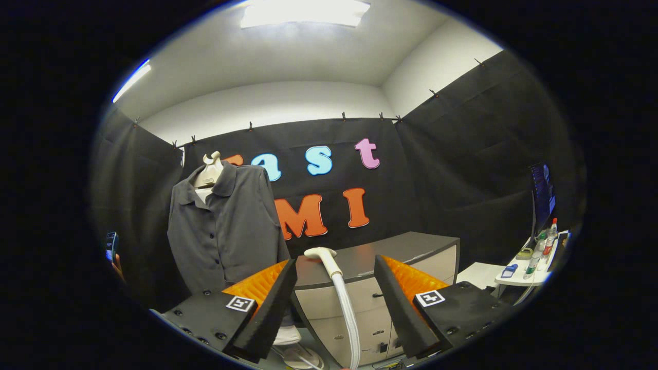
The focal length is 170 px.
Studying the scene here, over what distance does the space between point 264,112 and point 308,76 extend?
3.529ft

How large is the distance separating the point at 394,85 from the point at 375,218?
2452 mm

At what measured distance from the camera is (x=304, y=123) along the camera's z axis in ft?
4.390

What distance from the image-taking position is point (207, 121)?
158.6 centimetres

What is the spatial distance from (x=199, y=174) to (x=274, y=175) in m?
0.673

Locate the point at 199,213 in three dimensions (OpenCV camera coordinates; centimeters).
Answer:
(-45.6, 8.4, 43.0)

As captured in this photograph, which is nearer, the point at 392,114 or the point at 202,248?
the point at 202,248

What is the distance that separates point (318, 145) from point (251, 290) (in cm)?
131.8

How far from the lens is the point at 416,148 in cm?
134.3

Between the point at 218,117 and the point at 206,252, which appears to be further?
the point at 218,117

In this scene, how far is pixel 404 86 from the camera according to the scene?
1.878 m

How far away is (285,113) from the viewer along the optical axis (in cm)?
188.6

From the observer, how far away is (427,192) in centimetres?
127.7

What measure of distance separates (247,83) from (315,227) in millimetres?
2627

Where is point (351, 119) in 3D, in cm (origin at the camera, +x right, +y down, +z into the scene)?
(16.2, -78.1, 144.7)

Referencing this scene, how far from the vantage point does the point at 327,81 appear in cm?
219.4

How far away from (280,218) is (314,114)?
63.32 inches

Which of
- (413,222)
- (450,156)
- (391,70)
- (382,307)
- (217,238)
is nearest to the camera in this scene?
(382,307)

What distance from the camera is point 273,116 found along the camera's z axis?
6.014ft

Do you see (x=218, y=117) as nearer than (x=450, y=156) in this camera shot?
No

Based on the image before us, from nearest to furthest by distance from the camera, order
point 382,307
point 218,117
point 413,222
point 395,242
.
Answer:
point 382,307 < point 395,242 < point 413,222 < point 218,117

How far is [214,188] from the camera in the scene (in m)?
0.446

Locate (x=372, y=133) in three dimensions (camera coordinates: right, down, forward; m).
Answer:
(0.357, -0.611, 1.437)
